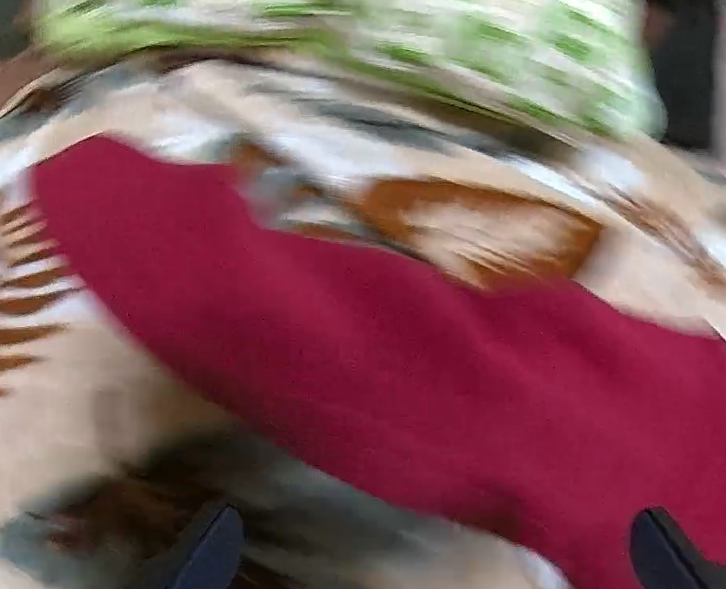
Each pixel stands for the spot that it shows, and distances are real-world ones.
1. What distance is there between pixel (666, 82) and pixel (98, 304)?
44.6 centimeters
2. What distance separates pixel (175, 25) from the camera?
30.9 centimeters
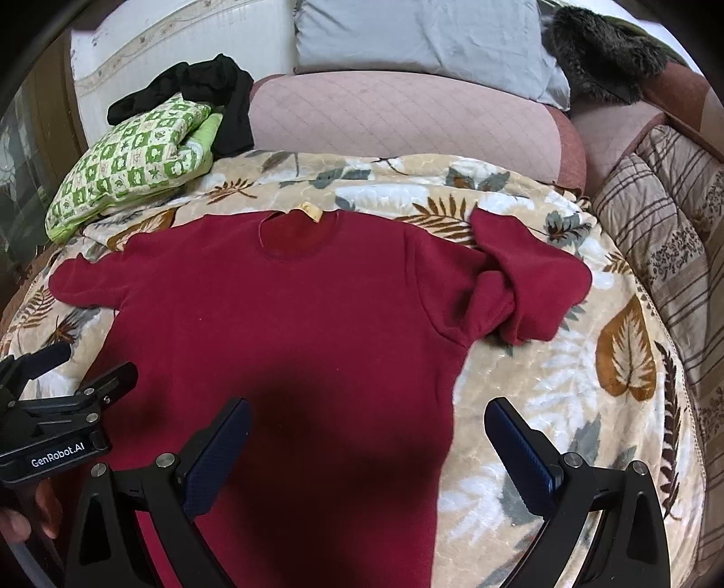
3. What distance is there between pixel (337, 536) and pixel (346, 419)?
8.2 centimeters
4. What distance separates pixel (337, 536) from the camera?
13.4 centimeters
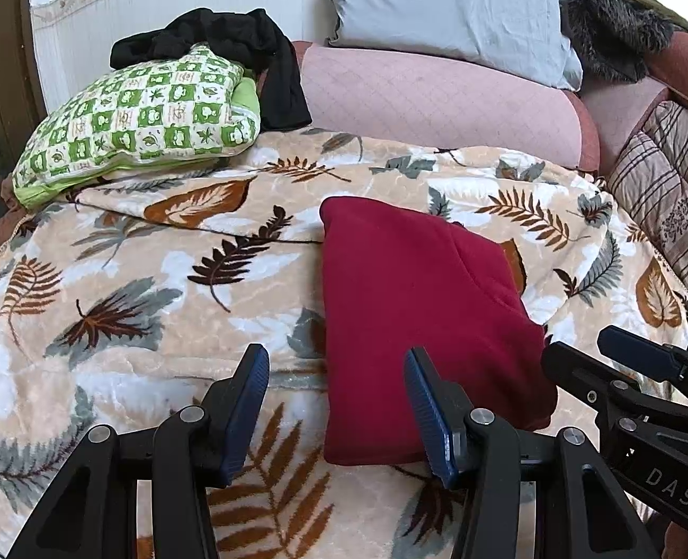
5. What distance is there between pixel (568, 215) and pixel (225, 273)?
56.1 centimeters
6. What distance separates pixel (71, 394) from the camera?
20.6 centimeters
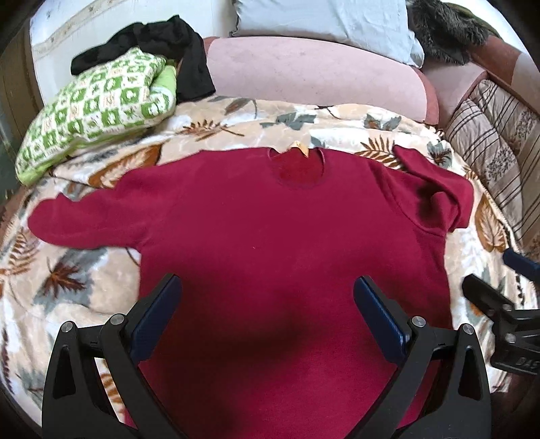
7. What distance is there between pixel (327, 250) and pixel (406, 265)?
10.2 centimeters
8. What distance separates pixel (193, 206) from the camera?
24.2 centimeters
